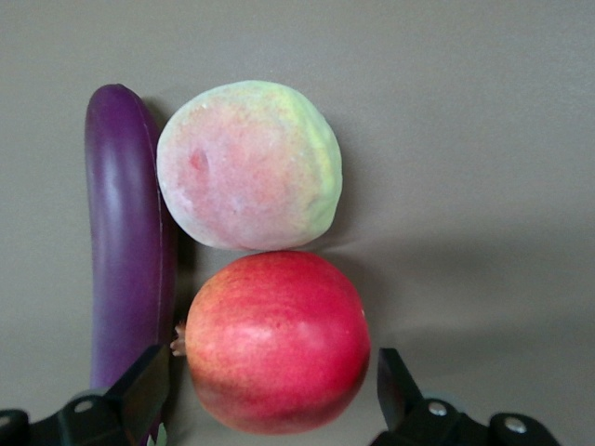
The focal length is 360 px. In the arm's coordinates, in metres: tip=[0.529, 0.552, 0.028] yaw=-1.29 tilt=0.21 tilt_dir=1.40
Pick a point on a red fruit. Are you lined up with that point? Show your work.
Red fruit: pixel (274, 339)
Spot straight below the gripper: (276, 355)
Offset right in the image: about 0.009 m
Offset up in the image: about 0.019 m
Image right, in the arm's axes = (cos(yaw), sin(yaw)) = (cos(-1.29), sin(-1.29)) = (0.277, -0.961)
Image up, in the arm's axes = (-sin(yaw), cos(yaw)) = (0.961, 0.277)
Move = offset right * image right + offset up * image up = 0.009 * (0.277, -0.961) + 0.019 * (0.961, 0.277) = (0.021, -0.003) m
Target = tip + move = (0.529, 0.552) + (0.021, -0.003) = (0.550, 0.549) m
Length of the move = sqrt(0.021^2 + (-0.003)^2) = 0.021 m
Lined up (within 0.02 m)? 0.021 >= 0.02, so no
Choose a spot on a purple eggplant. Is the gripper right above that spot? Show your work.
Purple eggplant: pixel (125, 261)
Spot straight below the gripper: (276, 355)
Offset right in the image: about -0.073 m
Offset up in the image: about 0.043 m
Image right, in the arm's axes = (cos(yaw), sin(yaw)) = (cos(-1.29), sin(-1.29)) = (0.277, -0.961)
Image up, in the arm's axes = (-sin(yaw), cos(yaw)) = (0.961, 0.277)
Move = offset right * image right + offset up * image up = -0.073 * (0.277, -0.961) + 0.043 * (0.961, 0.277) = (0.021, 0.082) m
Target = tip + move = (0.529, 0.552) + (0.021, 0.082) = (0.550, 0.634) m
Length of the move = sqrt(0.021^2 + 0.082^2) = 0.085 m
Lined up (within 0.02 m)? 0.085 >= 0.02, so no
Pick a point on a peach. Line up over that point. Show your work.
Peach: pixel (246, 167)
Spot straight below the gripper: (276, 355)
Offset right in the image: about -0.001 m
Offset up in the image: about 0.080 m
Image right, in the arm's axes = (cos(yaw), sin(yaw)) = (cos(-1.29), sin(-1.29)) = (0.277, -0.961)
Image up, in the arm's axes = (-sin(yaw), cos(yaw)) = (0.961, 0.277)
Move = offset right * image right + offset up * image up = -0.001 * (0.277, -0.961) + 0.080 * (0.961, 0.277) = (0.077, 0.023) m
Target = tip + move = (0.529, 0.552) + (0.077, 0.023) = (0.606, 0.575) m
Length of the move = sqrt(0.077^2 + 0.023^2) = 0.080 m
Lined up before moving (within 0.02 m)? 0.080 >= 0.02, so no
